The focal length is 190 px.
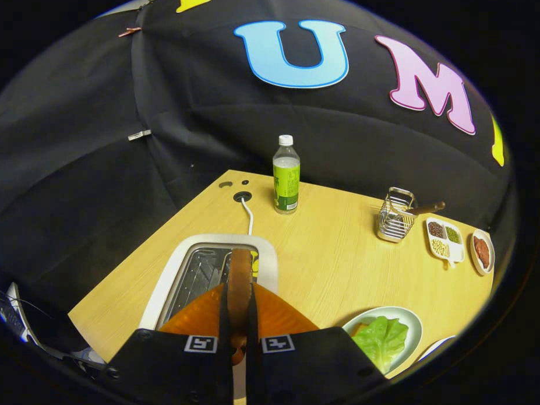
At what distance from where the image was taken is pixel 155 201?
774 mm

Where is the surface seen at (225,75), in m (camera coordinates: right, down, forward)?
(-0.121, -0.477, 0.476)

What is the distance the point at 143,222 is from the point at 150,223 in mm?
42

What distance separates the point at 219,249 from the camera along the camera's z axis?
0.659 ft

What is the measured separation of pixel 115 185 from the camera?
587 millimetres

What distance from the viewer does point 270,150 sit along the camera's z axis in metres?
0.621

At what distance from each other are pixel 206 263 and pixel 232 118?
0.569m

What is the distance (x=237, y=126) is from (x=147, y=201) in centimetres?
55.1

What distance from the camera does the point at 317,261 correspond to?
350 mm

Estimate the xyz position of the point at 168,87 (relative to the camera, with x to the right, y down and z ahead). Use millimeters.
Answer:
(-381, -549, 554)

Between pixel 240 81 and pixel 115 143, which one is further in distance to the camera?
pixel 115 143

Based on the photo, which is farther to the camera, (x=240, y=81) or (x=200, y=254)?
(x=240, y=81)

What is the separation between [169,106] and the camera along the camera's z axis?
1.982 feet

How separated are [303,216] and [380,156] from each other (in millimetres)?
313

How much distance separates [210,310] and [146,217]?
83.9 cm

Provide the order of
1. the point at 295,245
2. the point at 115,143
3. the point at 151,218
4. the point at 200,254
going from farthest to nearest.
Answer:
the point at 151,218, the point at 115,143, the point at 295,245, the point at 200,254

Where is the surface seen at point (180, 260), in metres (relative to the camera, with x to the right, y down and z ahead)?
(-0.095, 0.072, 0.181)

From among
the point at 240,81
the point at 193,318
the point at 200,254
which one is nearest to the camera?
the point at 193,318

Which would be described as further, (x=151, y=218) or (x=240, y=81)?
(x=151, y=218)

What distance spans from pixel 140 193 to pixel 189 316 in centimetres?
81.7

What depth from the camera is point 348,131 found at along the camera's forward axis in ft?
1.565

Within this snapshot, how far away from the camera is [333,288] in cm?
29.8

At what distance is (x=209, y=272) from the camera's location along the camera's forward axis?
0.181 m
